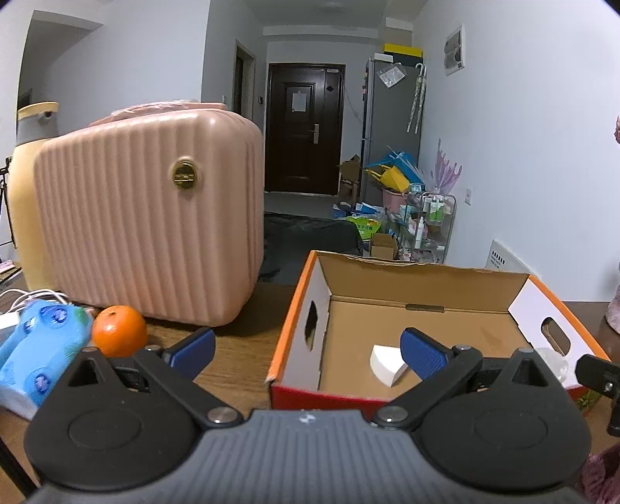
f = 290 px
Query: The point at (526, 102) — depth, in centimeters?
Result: 87.1 centimeters.
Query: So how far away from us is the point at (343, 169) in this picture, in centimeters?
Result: 414.1 centimeters.
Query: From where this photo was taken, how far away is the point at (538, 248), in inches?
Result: 34.2 inches.
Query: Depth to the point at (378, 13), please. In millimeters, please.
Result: 2664 millimeters.
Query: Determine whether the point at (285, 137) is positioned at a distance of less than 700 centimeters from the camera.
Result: Yes.
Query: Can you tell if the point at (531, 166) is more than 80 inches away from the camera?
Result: No.
